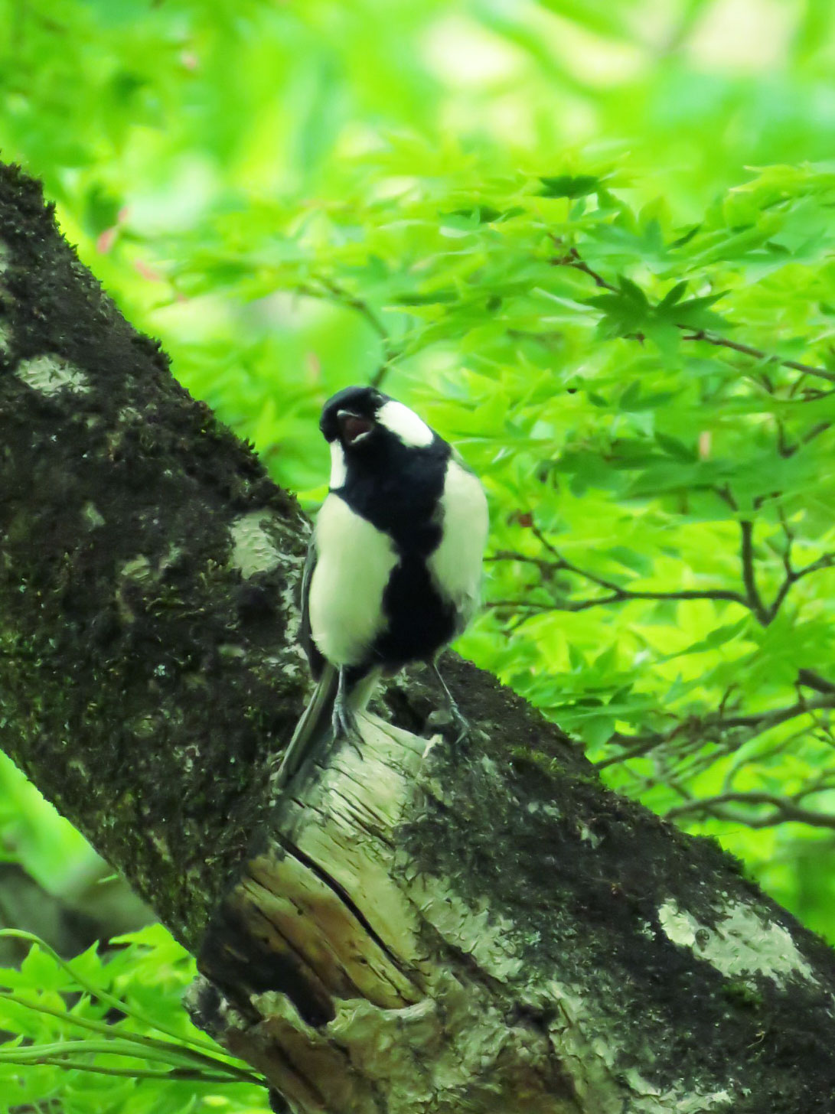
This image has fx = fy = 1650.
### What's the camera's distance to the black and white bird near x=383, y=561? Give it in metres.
The camera sees the black and white bird near x=383, y=561 at a depth of 0.467m.

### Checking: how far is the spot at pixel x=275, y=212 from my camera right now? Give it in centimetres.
From the lens, the spot at pixel x=275, y=212 is about 62.6cm away.

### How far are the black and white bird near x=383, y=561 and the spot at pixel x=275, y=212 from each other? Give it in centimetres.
Taking depth into account, the black and white bird near x=383, y=561 and the spot at pixel x=275, y=212 are 21.2cm apart.

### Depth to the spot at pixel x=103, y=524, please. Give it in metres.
Looking through the camera, the spot at pixel x=103, y=524 is about 0.468m away.

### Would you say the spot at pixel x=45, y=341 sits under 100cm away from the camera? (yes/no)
yes

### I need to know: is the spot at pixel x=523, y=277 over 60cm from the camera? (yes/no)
no

